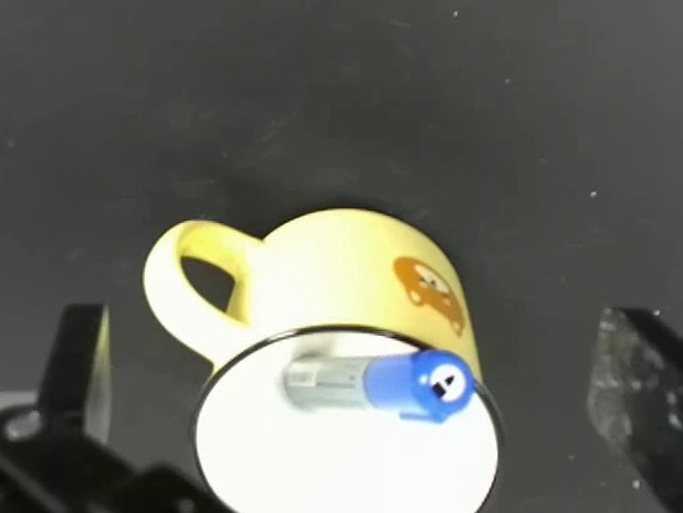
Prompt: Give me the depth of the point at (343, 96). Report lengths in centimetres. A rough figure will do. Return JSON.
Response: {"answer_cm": 32}

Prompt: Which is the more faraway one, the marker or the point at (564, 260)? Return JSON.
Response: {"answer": "point at (564, 260)"}

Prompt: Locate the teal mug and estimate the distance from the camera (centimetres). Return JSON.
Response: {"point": null, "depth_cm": null}

